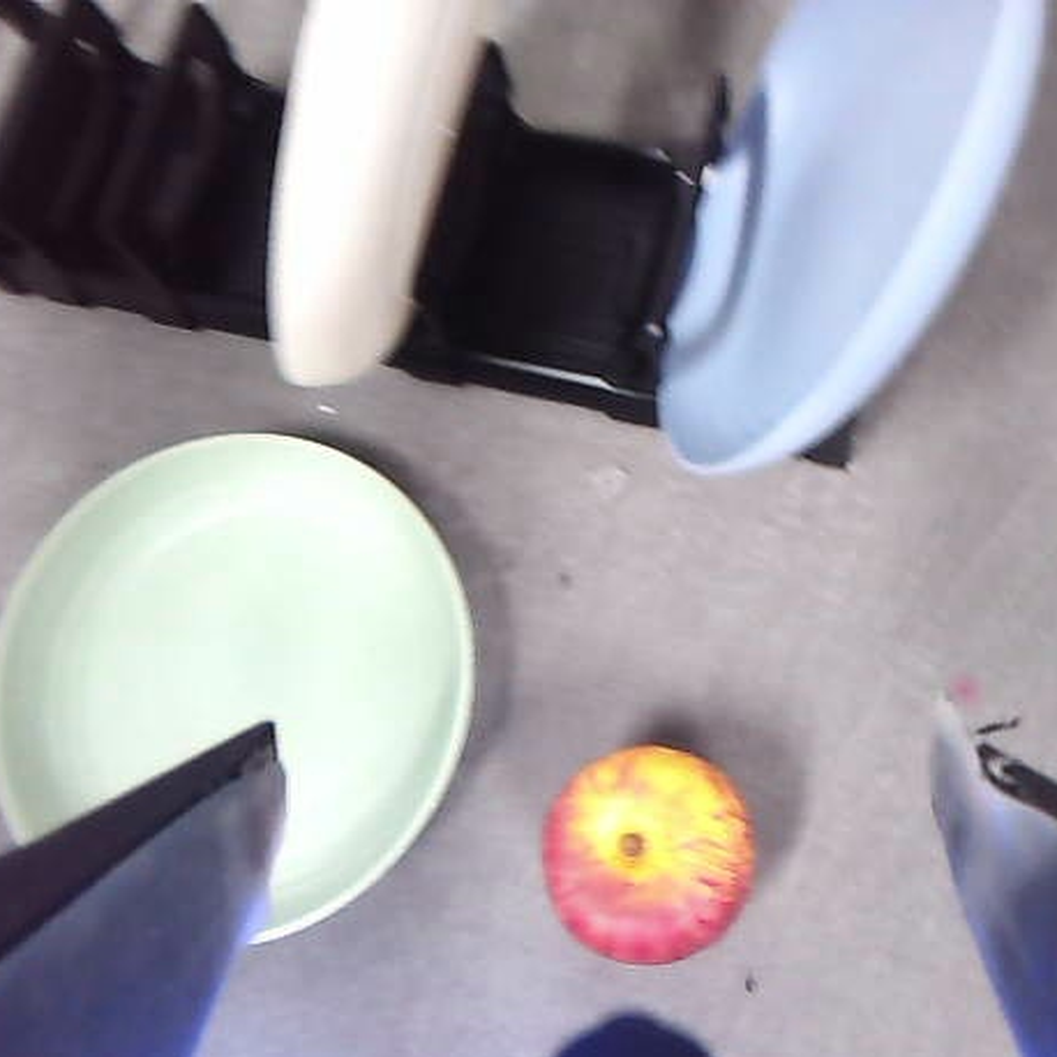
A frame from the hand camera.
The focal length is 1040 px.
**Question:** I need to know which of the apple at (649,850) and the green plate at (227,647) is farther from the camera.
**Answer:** The green plate is the farther one.

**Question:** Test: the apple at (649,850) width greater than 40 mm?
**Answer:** Yes

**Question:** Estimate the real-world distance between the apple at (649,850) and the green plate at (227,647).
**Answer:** About 207 mm.

